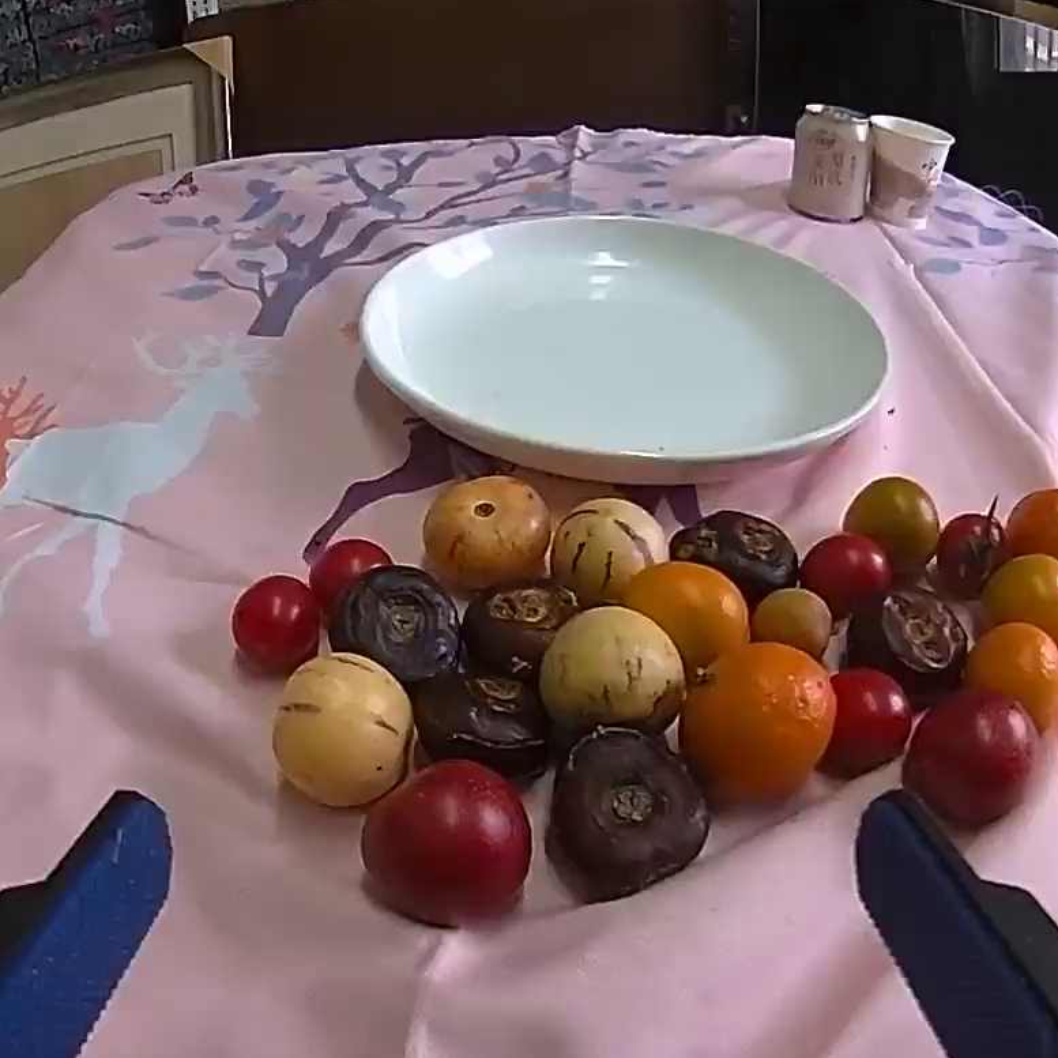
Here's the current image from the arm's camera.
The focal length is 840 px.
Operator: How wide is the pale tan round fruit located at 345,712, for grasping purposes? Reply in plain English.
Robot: Roughly 1.4 in.
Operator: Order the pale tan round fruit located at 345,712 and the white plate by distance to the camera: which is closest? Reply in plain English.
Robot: Pretty sure it's the pale tan round fruit.
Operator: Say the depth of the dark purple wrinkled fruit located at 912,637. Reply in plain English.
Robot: Maybe 9.7 in.
